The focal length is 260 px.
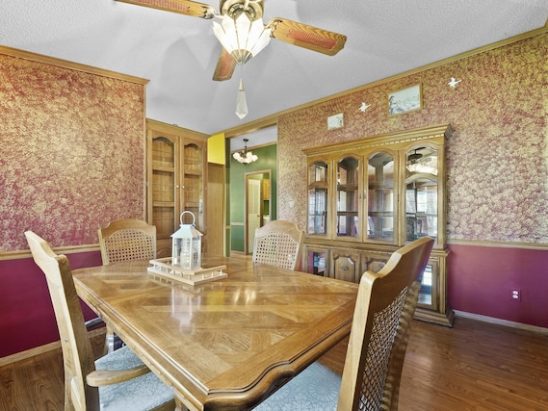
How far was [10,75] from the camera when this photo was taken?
2.17 meters

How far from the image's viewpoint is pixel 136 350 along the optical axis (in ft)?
2.49

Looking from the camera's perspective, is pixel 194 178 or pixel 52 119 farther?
pixel 194 178

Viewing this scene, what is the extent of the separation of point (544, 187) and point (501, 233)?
20.1 inches

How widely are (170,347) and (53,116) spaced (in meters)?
2.69

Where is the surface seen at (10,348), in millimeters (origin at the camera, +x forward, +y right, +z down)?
(2047, -2130, 1157)

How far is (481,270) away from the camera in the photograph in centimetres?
266

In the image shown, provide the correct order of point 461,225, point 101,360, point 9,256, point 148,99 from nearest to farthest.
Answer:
point 101,360 < point 9,256 < point 461,225 < point 148,99

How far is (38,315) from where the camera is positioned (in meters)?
2.21

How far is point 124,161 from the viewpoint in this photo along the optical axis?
281 cm

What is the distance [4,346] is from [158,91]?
294cm

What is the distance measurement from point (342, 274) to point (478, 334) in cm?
128

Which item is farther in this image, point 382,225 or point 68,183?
point 382,225

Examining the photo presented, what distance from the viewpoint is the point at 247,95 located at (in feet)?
11.5

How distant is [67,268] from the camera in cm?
75

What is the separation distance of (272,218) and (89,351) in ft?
18.2

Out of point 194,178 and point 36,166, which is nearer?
point 36,166

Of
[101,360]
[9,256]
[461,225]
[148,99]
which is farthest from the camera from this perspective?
[148,99]

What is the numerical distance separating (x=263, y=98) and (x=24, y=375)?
3642 mm

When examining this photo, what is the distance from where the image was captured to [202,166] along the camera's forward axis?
3.65m

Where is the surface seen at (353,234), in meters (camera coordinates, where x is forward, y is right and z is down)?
(3.14, 0.93, 0.34)

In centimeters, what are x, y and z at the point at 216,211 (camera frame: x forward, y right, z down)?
(593, -132, 13)

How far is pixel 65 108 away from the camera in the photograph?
2.43 metres
